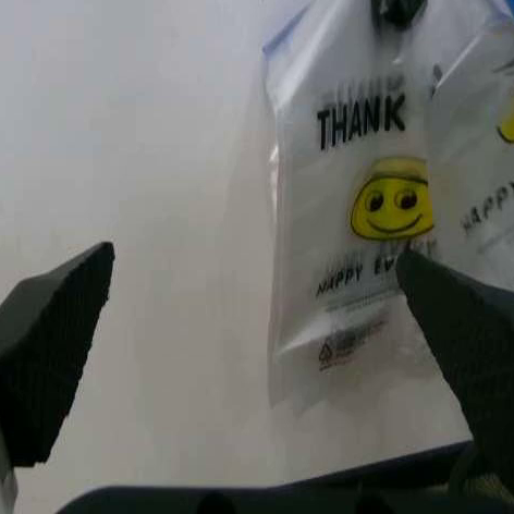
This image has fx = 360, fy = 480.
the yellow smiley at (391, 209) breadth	8.6 centimeters
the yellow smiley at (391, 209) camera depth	42.4 centimeters
